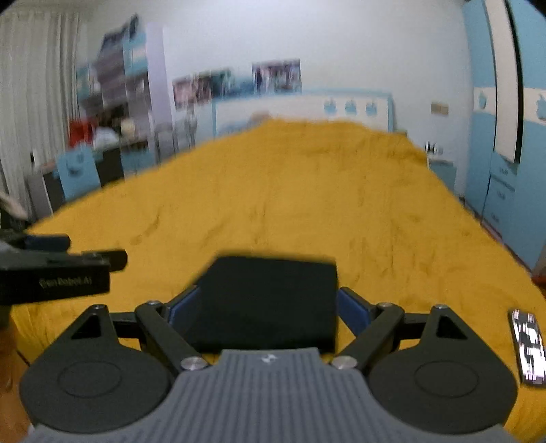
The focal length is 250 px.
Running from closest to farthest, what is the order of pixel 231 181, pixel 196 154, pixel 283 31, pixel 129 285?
pixel 129 285, pixel 231 181, pixel 196 154, pixel 283 31

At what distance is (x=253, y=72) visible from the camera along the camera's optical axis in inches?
72.63

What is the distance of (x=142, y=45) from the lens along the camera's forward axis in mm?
1613

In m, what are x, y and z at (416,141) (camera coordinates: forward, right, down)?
(1.791, 1.196, -0.714)

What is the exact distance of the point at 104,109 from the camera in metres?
2.145

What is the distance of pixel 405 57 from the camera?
58.53 inches

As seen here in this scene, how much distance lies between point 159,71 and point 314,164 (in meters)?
1.790

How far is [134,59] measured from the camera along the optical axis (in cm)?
169.2

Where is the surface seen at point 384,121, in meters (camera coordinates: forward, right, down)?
(1.734, 0.874, -0.825)

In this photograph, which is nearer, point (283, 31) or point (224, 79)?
point (283, 31)

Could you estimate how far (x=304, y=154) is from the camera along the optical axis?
139.4 centimetres

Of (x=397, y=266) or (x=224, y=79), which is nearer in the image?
(x=397, y=266)

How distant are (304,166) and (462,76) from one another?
1.736 metres

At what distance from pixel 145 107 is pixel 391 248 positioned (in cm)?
238.8

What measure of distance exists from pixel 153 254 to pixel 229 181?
0.555m

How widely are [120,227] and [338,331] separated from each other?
693 mm

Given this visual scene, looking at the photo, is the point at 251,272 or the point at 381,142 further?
the point at 381,142

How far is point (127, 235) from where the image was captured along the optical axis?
654 mm

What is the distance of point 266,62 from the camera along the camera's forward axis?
5.856 feet

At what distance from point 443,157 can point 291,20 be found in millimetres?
1616

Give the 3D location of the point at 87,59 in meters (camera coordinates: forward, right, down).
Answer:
(1.850, -2.093, -1.913)

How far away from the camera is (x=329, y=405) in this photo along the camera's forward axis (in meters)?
0.044

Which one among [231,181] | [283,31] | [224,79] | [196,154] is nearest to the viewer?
[231,181]
